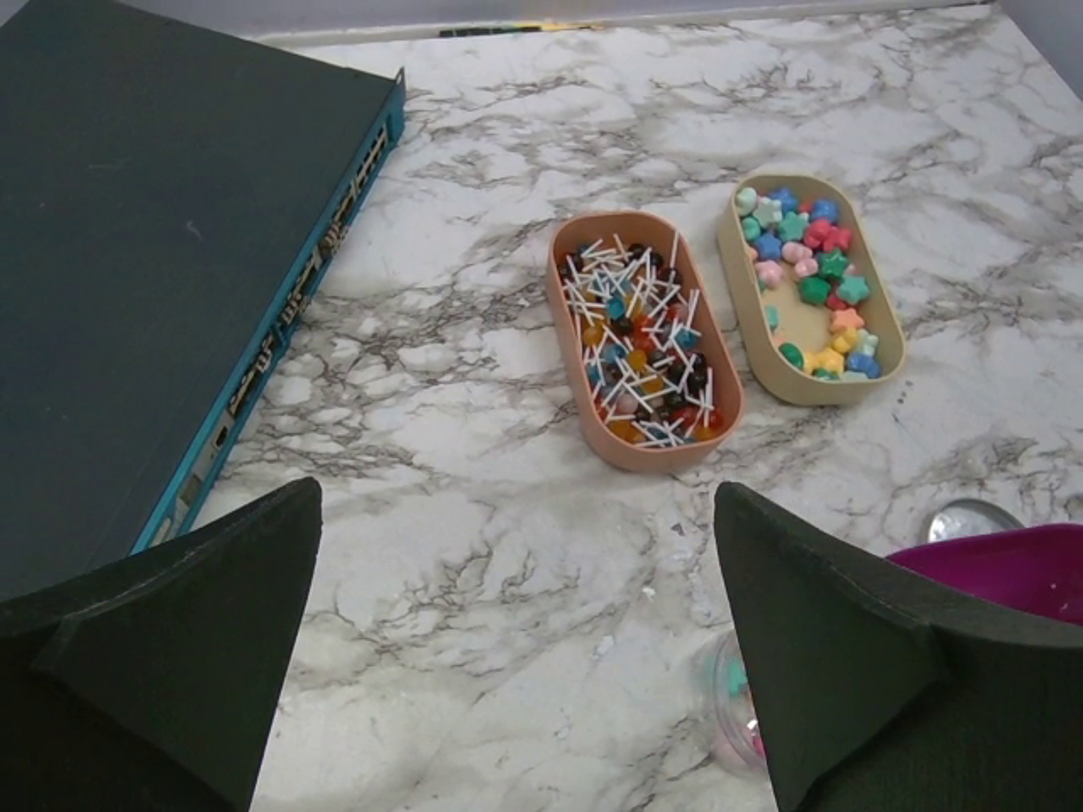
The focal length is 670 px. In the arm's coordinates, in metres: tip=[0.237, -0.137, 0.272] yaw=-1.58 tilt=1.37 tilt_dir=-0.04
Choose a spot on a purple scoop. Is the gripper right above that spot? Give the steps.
Purple scoop: at (1028, 570)
Going straight down, the gripper lands at: (481, 663)
Error right in the image ≈ 0.234 m
Error up in the image ≈ 0.021 m
Image right, in the arm's axes = (cos(yaw), sin(yaw)) = (cos(-1.58), sin(-1.58)) = (-0.009, -1.000)
Image up, in the arm's axes = (-sin(yaw), cos(yaw)) = (1.000, -0.009)
Move = error right × image right + error up × image up = 0.234 × (-0.009, -1.000) + 0.021 × (1.000, -0.009) = (0.019, -0.234) m
Target = tip + move = (0.237, -0.137) + (0.019, -0.234) = (0.256, -0.371) m
Distance to move = √(0.019² + (-0.234)²) = 0.235 m
Lined up (within 0.02 m)? 0.235 ≥ 0.02, so no
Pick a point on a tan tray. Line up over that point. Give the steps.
Tan tray: at (802, 322)
Going straight down, the gripper lands at: (481, 663)
Error right in the image ≈ 0.234 m
Error up in the image ≈ 0.247 m
Image right, in the arm's axes = (cos(yaw), sin(yaw)) = (cos(-1.58), sin(-1.58)) = (-0.009, -1.000)
Image up, in the arm's axes = (-sin(yaw), cos(yaw)) = (1.000, -0.009)
Move = error right × image right + error up × image up = 0.234 × (-0.009, -1.000) + 0.247 × (1.000, -0.009) = (0.245, -0.236) m
Target = tip + move = (0.237, -0.137) + (0.245, -0.236) = (0.482, -0.373) m
Distance to move = √(0.245² + (-0.236)²) = 0.340 m
Lined up to begin with (within 0.02 m)? 0.340 ≥ 0.02, so no
